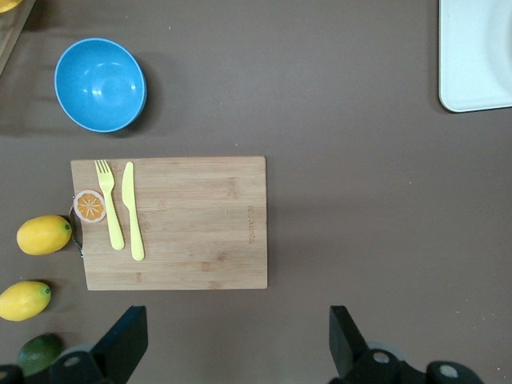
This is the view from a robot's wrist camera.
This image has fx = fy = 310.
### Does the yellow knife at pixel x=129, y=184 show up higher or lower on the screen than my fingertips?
Higher

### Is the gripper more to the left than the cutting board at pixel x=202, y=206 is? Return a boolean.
False

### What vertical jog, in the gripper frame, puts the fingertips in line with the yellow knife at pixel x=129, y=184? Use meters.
0.05 m up

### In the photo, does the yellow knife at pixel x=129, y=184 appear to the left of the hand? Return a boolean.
True

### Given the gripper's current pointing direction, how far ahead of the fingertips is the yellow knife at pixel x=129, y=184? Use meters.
About 0.36 m

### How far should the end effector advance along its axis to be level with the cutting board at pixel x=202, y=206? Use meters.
About 0.37 m

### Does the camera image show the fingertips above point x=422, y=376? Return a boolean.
True

